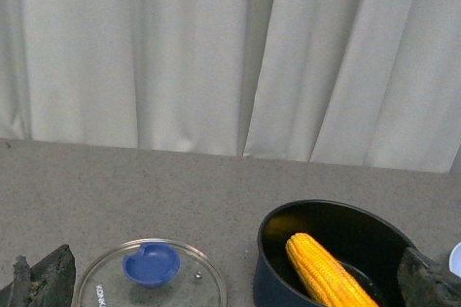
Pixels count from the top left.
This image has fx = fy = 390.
- gripper-frame in-plane TCP move to the corn (centimeters; count right and down as positive): (12, 22)
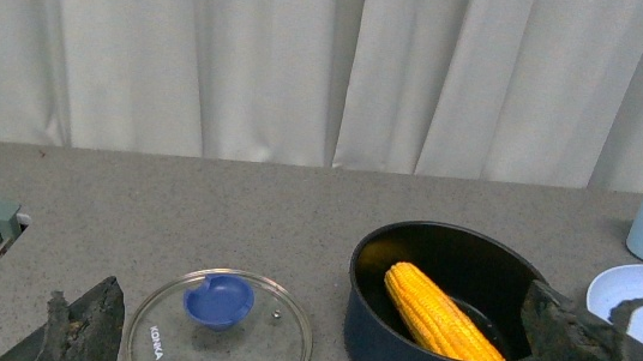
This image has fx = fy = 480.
- gripper-frame in-plane TCP move to the corn (centimeters; use signs: + is right and down): (13, 21)
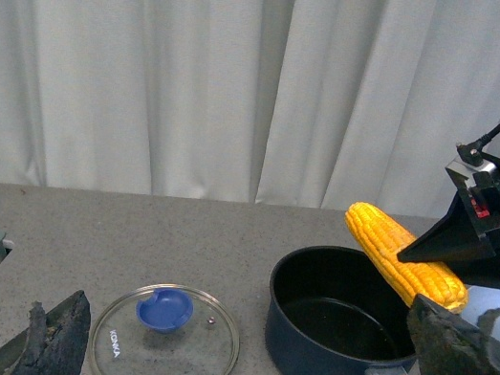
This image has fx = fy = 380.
- gripper-frame in-plane TCP move to the pot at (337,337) (centimeters; use signs: + is right and down): (14, 27)
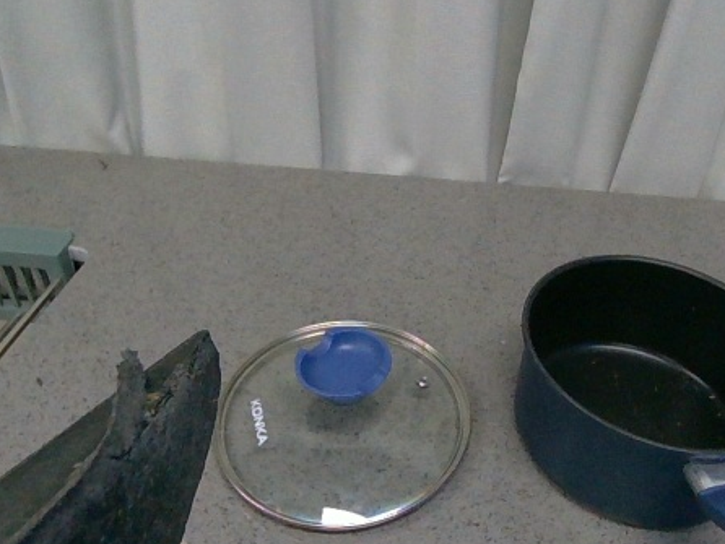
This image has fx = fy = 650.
- gripper-frame in-plane TCP move to the pot at (641,413) (centimeters; use signs: + is right and down): (14, 27)
